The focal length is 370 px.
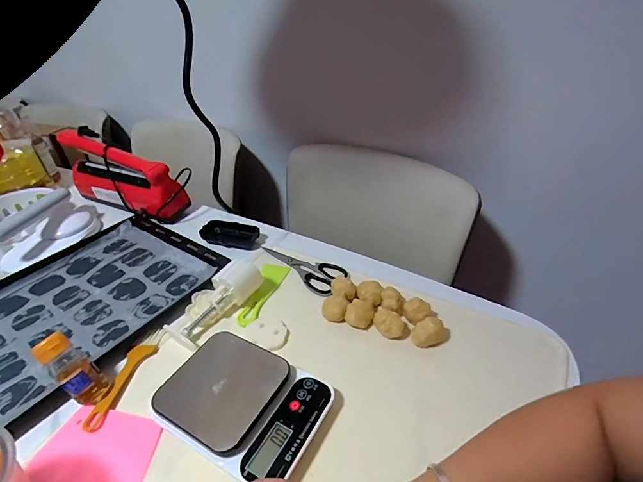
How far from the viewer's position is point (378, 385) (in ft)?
1.487

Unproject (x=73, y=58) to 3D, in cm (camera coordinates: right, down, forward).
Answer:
(-72.8, -53.8, 109.1)

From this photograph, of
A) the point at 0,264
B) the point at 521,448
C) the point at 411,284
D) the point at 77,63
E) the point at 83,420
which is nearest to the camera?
the point at 521,448

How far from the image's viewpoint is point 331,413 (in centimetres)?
41.9

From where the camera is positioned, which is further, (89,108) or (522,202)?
(89,108)

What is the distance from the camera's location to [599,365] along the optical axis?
0.893 metres

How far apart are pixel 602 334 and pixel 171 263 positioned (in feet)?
3.186

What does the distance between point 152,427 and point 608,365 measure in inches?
38.96

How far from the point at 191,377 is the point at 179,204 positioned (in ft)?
1.471

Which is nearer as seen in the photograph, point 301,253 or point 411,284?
point 411,284

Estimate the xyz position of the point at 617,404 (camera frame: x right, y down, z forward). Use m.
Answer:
(0.241, 0.133, 0.301)

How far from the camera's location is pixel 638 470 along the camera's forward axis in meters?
0.283

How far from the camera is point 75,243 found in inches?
27.86

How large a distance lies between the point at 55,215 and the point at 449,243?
2.550ft

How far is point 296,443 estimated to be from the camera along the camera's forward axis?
0.382 metres

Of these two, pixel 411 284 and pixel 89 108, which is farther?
pixel 89 108

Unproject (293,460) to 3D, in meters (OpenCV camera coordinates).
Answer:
(-0.028, 0.218, 0.369)

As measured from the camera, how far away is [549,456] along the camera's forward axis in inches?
12.27

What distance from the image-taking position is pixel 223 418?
0.393 m

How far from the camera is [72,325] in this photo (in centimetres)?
55.3

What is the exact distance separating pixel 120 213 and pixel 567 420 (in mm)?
878

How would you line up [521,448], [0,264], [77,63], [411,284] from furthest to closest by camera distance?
[77,63] > [0,264] > [411,284] > [521,448]

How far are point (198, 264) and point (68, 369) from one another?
251 mm
